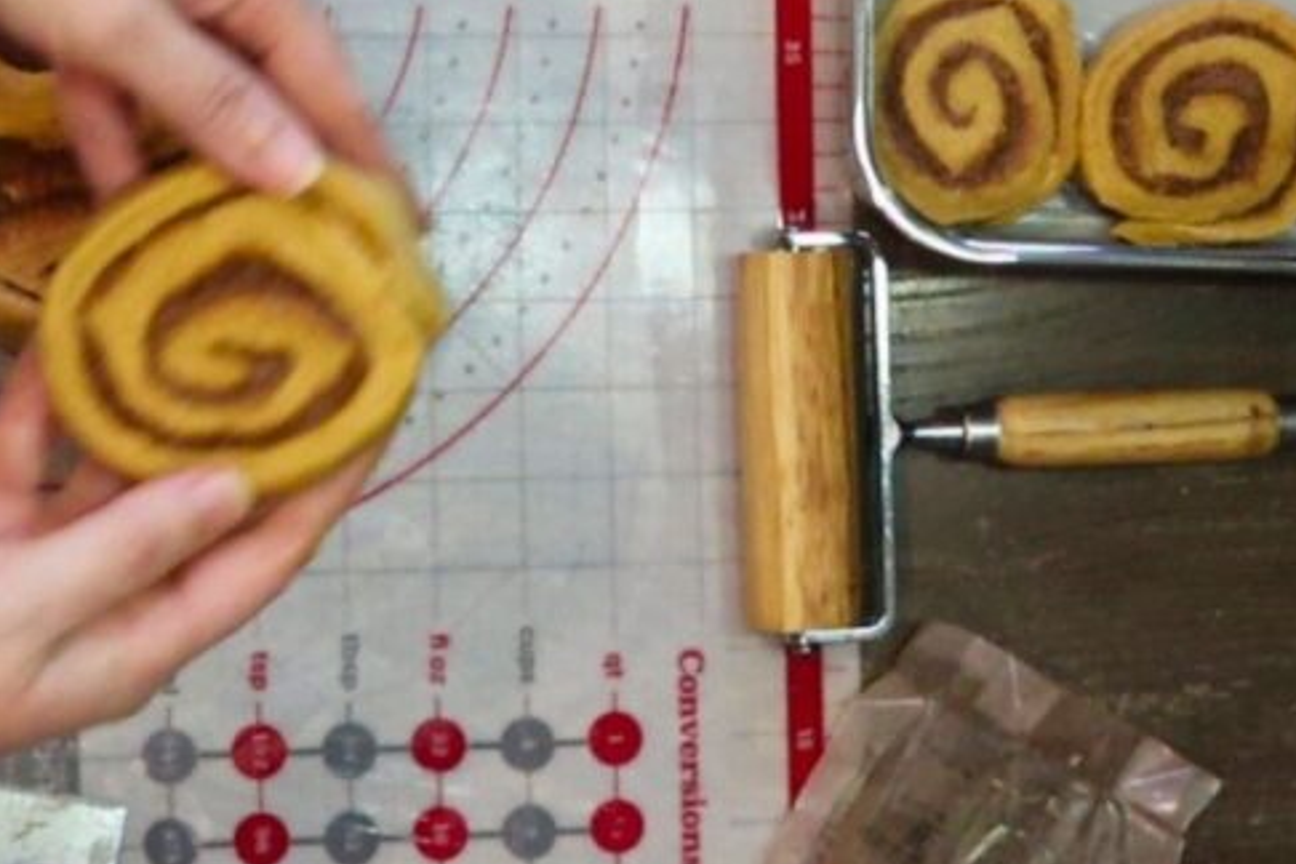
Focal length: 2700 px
<question>For this image, determine the depth of the spiral swirl in dough at <241, 326>.</question>
<answer>roughly 62.0 cm</answer>
<question>4.9 cm of clearance, enough for the spiral swirl in dough at <241, 326>?</question>
<answer>no</answer>
